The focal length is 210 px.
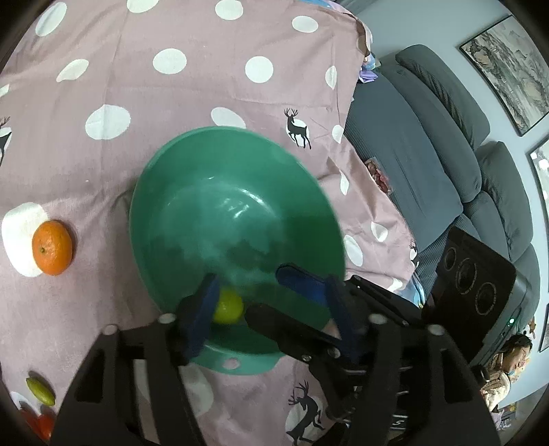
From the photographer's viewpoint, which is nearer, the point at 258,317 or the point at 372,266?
the point at 258,317

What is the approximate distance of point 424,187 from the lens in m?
0.592

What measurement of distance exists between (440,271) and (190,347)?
16.6 centimetres

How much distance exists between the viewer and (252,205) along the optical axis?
26.9 cm

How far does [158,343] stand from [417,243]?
74.6 centimetres

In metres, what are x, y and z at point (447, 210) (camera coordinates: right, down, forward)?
(0.646, -0.051, 0.591)

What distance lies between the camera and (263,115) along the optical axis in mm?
410

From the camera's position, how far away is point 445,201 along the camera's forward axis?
0.594 m

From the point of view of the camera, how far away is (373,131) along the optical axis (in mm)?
582

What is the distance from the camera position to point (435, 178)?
1.975 feet

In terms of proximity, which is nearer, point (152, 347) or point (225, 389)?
point (152, 347)

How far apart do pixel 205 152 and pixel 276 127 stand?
0.283m

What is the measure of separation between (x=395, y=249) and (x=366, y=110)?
0.465m

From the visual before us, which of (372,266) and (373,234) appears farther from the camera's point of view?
(373,234)

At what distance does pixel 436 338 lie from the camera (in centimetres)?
5.5

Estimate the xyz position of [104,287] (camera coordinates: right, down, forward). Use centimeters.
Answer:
(-13.6, 5.0, 12.1)

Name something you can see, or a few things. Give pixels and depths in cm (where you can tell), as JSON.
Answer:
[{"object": "grey sofa", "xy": [429, 154], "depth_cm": 60.8}, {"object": "green fruit", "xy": [41, 391]}, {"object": "yellow-green lime", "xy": [226, 305], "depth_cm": 14.5}, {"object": "orange", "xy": [52, 248]}, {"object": "green bowl", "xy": [236, 220], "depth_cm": 25.3}, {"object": "spotted pink cloth", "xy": [137, 103], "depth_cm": 22.2}]

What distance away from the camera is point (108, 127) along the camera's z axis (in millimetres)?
185
